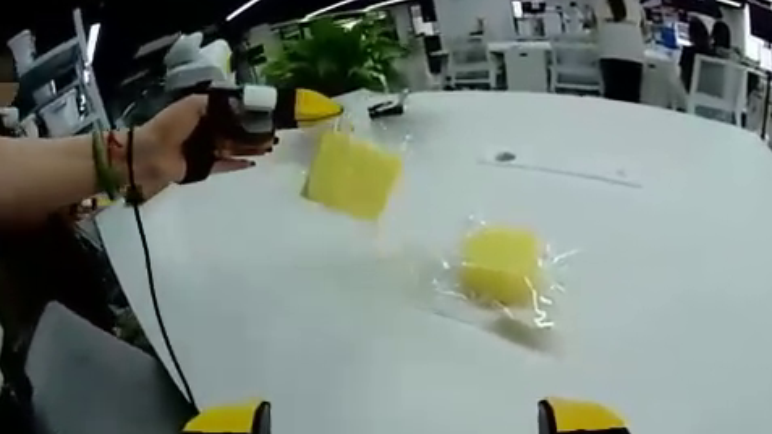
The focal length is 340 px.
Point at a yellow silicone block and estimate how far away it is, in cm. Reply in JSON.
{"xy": [353, 175], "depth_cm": 32.1}
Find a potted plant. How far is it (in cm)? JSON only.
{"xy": [339, 59], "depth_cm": 70.9}
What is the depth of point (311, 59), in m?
0.692
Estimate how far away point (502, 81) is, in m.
2.867
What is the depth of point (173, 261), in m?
0.541
